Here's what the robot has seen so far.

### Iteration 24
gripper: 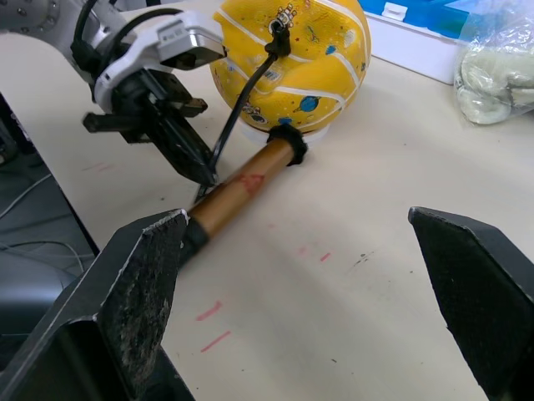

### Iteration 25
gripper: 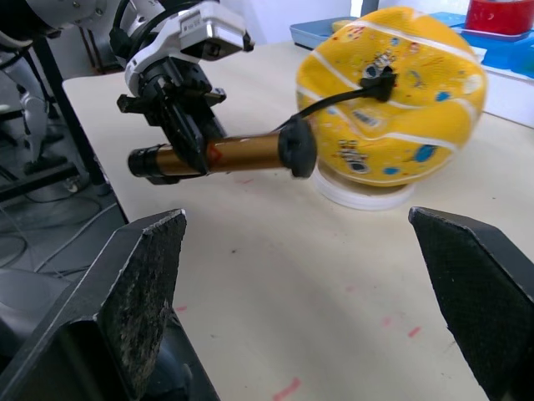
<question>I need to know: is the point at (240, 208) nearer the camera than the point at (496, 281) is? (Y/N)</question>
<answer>N.</answer>
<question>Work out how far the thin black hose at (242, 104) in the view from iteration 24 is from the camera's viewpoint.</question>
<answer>The depth is 295 millimeters.</answer>
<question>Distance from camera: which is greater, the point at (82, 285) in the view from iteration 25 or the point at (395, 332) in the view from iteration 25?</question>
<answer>The more distant is the point at (395, 332) in the view from iteration 25.</answer>
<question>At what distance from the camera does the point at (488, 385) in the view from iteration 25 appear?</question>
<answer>The camera is 69 millimeters from the point at (488, 385) in the view from iteration 25.</answer>
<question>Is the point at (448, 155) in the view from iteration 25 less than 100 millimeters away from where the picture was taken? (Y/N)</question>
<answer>N.</answer>
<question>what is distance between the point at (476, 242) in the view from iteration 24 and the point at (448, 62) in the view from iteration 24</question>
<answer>It comes to 521 millimeters.</answer>
